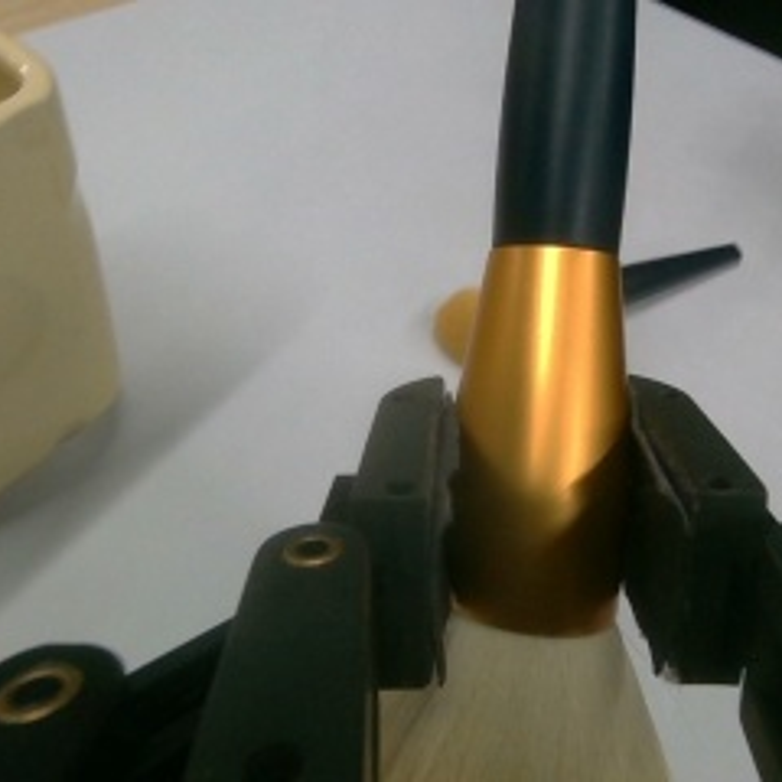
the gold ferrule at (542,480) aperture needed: 2 centimeters
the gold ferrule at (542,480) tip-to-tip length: 4 centimeters
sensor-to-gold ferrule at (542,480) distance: 8 centimeters
